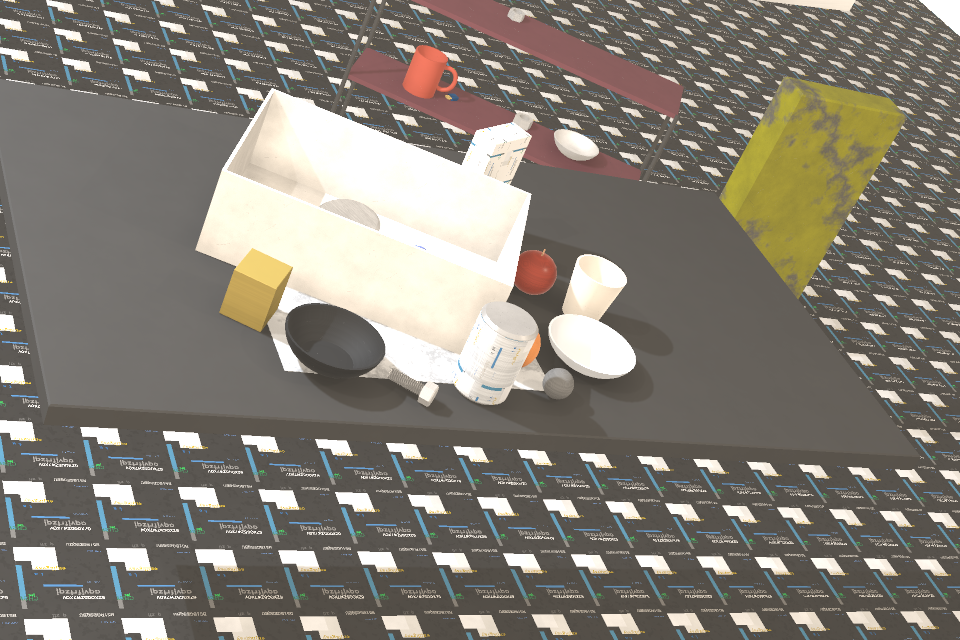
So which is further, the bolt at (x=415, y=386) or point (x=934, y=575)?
point (x=934, y=575)
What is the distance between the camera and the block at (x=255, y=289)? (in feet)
5.8
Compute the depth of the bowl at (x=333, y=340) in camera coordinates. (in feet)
6.0
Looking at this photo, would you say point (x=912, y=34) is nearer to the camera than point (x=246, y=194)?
No.
